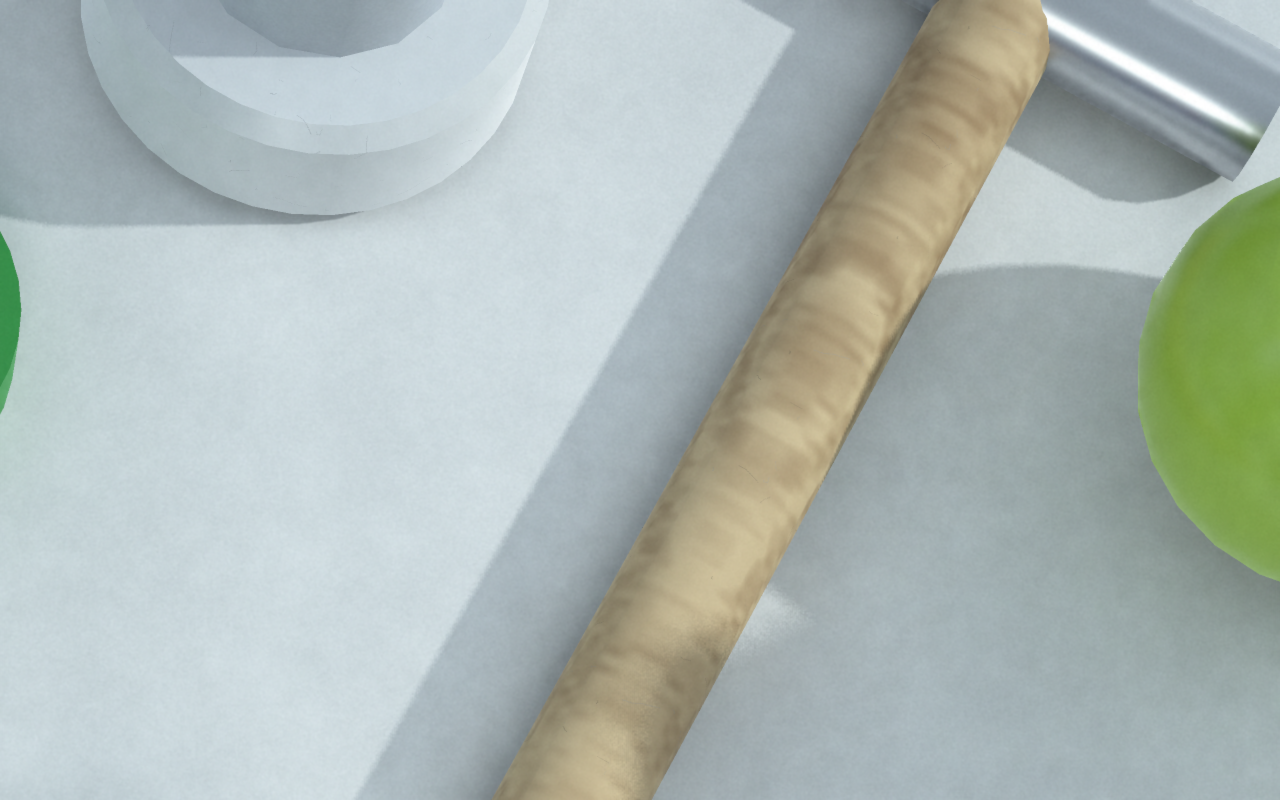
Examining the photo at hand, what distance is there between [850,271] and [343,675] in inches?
4.73

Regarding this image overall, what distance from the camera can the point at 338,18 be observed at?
2.758ft

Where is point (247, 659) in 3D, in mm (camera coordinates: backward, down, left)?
(-845, 47, 71)

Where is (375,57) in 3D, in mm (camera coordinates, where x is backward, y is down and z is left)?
(-856, -63, 48)

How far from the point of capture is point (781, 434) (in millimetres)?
853

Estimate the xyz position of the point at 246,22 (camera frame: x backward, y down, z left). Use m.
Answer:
(-0.853, -0.069, 0.072)

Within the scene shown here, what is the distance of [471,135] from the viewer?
872 mm

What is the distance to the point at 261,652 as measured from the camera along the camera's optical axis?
0.846 m

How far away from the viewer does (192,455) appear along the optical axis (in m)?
0.858

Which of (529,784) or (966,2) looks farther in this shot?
(966,2)

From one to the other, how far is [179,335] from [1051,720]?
177 mm

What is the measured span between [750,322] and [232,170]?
4.06 inches

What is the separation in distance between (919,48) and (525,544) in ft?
0.407

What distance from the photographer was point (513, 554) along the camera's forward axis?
0.862 meters

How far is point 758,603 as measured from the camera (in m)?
0.867

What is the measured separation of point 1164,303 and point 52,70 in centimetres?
21.3

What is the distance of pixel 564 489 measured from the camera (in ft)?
2.851

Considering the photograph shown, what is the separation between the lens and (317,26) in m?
0.844

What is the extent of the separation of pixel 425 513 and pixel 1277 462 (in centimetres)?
15.6

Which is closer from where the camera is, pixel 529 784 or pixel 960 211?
pixel 529 784
